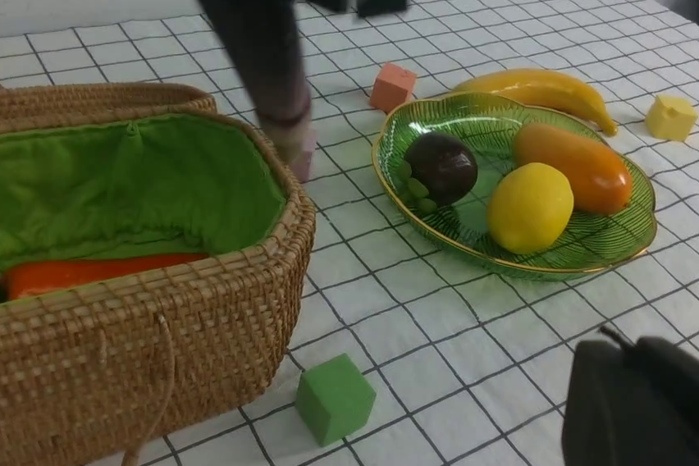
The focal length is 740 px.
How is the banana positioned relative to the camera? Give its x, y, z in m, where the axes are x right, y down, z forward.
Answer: (0.219, -0.122, 0.771)
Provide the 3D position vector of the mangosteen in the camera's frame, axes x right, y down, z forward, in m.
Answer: (0.085, -0.032, 0.614)
